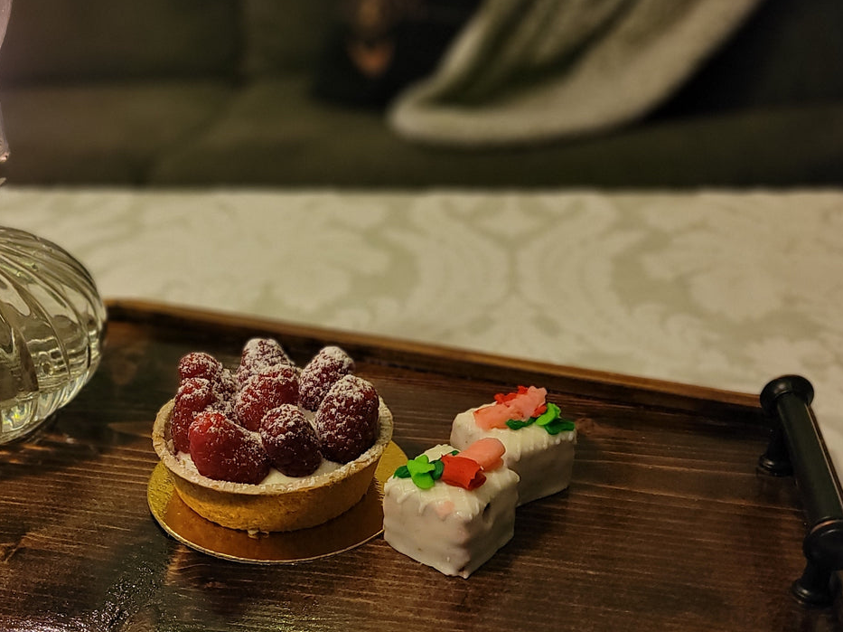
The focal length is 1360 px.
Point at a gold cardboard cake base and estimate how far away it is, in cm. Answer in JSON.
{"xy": [278, 542], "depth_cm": 45.6}
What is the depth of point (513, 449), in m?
0.448
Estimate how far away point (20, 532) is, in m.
0.472
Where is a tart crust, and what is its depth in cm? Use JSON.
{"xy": [273, 495], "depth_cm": 44.3}
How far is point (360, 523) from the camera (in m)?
0.460
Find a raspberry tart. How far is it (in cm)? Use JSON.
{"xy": [273, 438], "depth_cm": 44.2}
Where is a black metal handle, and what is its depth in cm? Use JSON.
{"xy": [815, 486], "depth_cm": 42.4}
